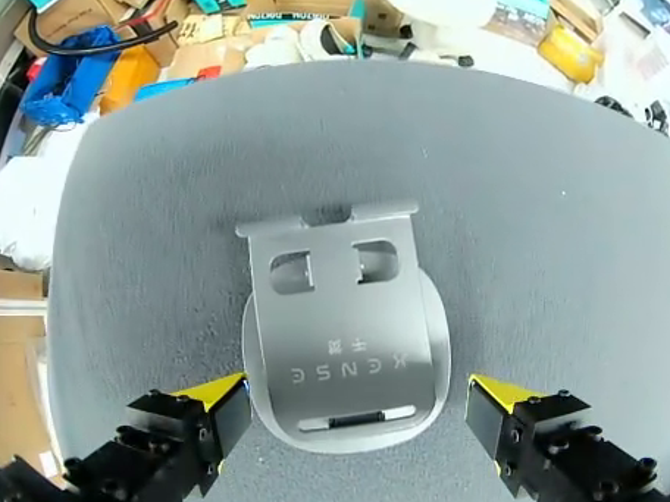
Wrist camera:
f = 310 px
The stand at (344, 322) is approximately 8.4 cm in width.
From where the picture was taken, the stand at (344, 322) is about 10.3 cm away.
